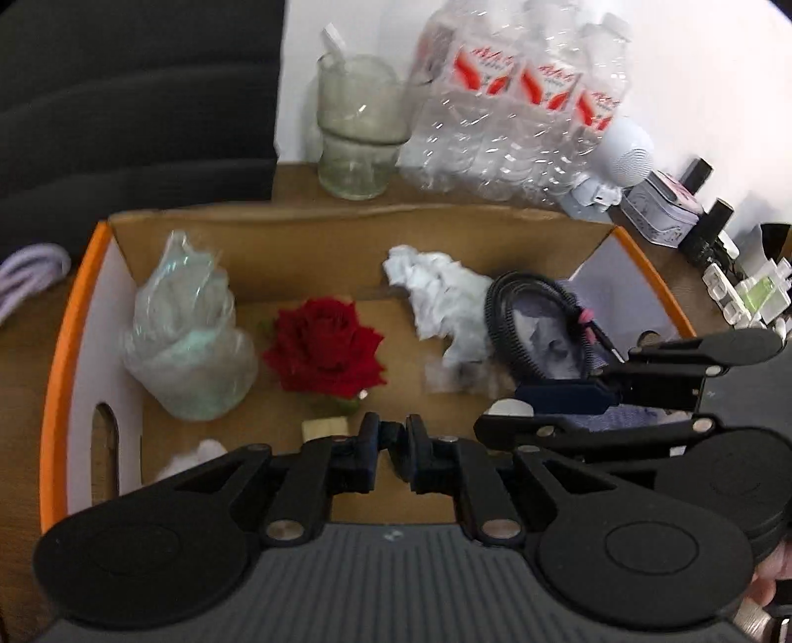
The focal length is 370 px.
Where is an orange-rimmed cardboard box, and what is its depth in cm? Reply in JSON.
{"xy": [278, 255], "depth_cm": 17.8}
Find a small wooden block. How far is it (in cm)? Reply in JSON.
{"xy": [325, 423], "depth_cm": 16.4}
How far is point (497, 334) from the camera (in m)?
0.206
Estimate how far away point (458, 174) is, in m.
0.323
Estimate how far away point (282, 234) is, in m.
0.169
